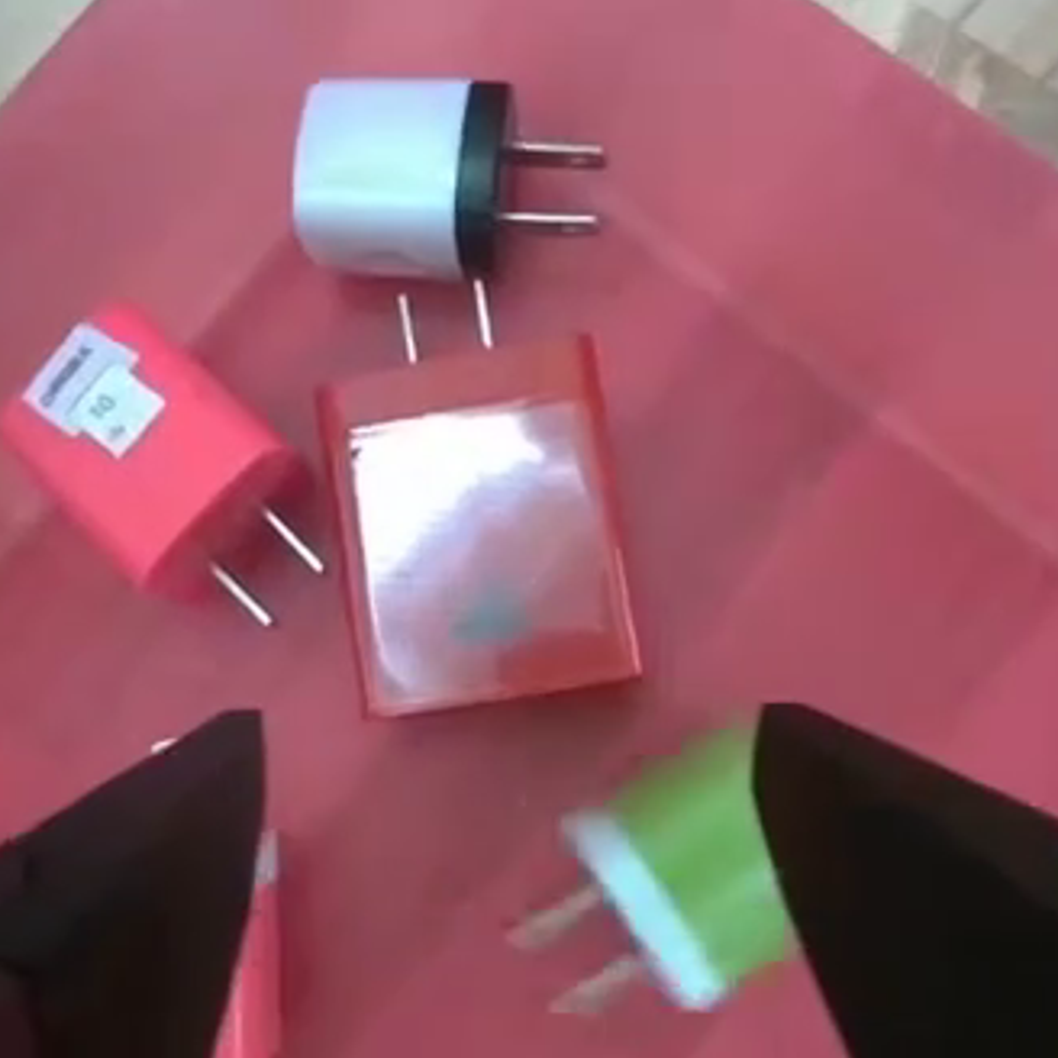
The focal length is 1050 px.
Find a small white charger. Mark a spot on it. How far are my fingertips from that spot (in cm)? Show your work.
Where the fingertips would meet: pixel (526, 755), depth ≈ 11.0 cm
Small white charger: pixel (411, 146), depth ≈ 17.6 cm
Forward = object depth - fingertip depth = 17.6 - 11.0 = 6.6 cm
Right of the fingertips ≈ -1.3 cm
Down from the fingertips ≈ -9.1 cm
Total distance = √(forward² + right² + down²) = √(6.6² + (-1.3)² + (-9.1)²) = 11.3 cm
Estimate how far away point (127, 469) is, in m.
0.173
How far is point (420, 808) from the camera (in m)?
0.195
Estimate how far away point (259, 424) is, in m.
0.176
